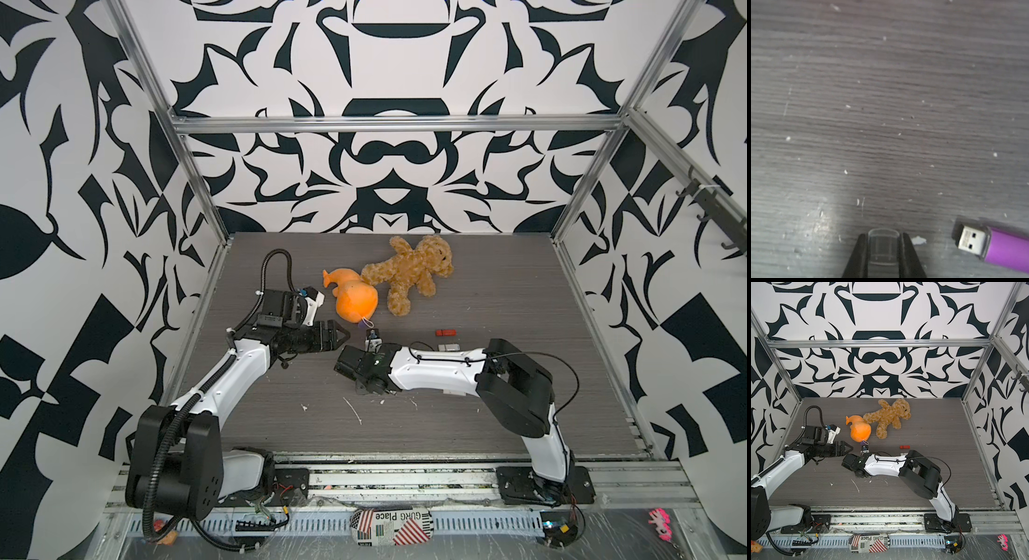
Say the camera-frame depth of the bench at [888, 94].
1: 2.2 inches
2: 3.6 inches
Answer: 2
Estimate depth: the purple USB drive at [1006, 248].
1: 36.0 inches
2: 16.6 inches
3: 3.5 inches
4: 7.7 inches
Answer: 3
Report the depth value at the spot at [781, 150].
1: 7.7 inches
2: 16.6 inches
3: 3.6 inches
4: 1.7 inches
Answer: 3
